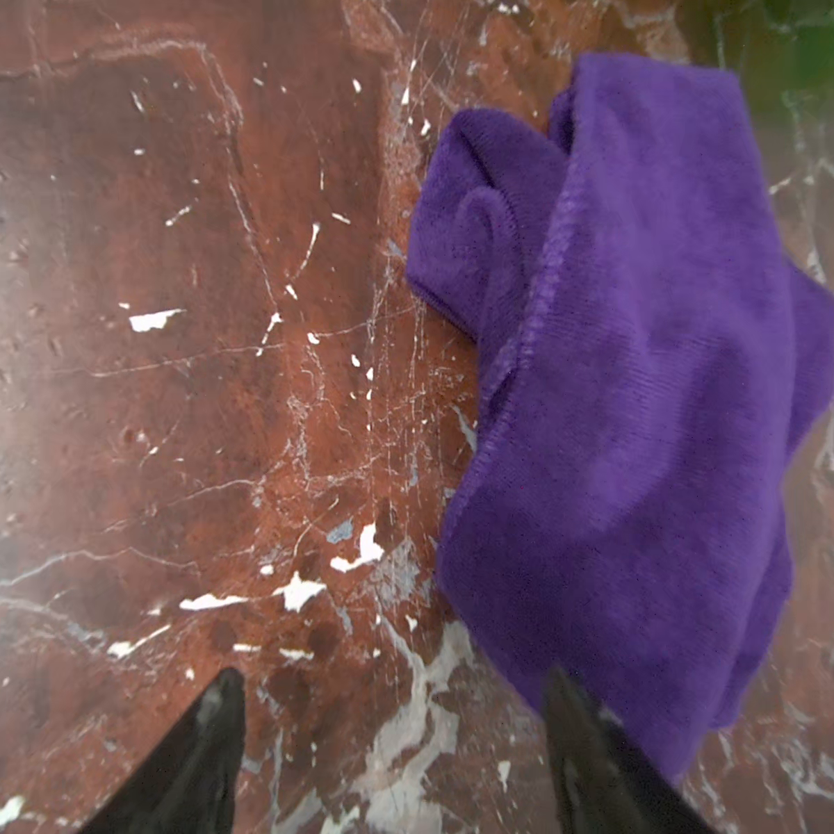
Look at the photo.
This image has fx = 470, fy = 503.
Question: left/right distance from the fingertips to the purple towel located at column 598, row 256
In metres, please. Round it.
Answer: Just about 0.06 metres right.

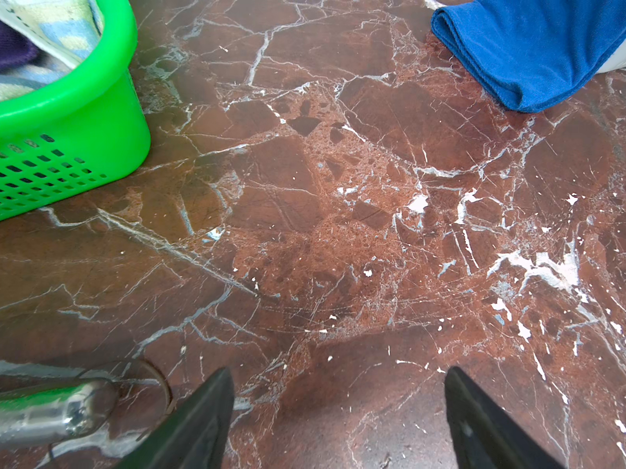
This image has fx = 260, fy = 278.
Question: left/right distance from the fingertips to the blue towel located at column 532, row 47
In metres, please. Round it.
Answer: Just about 0.23 metres right.

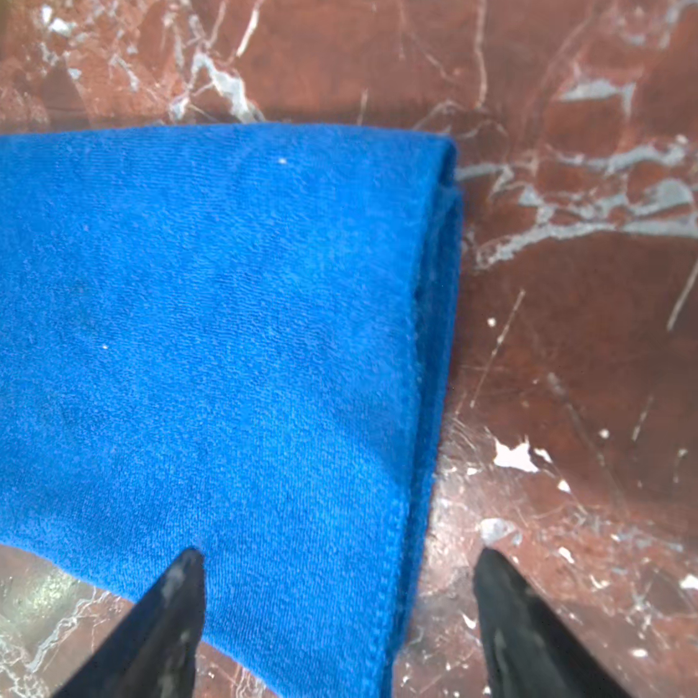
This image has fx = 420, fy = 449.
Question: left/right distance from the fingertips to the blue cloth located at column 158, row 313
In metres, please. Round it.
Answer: Just about 0.06 metres left.

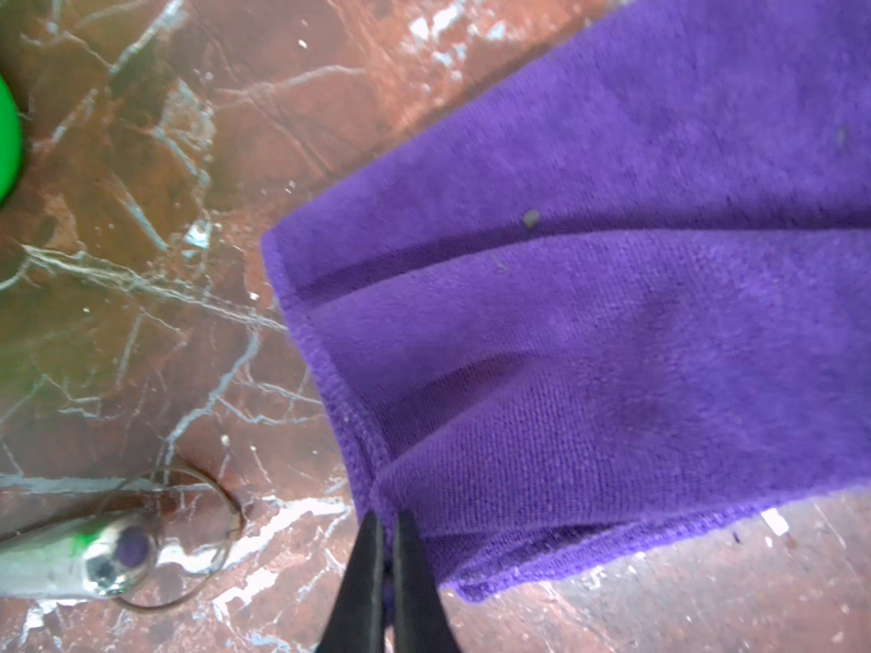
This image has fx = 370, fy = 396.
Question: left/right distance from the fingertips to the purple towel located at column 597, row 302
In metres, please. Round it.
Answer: Just about 0.06 metres right.

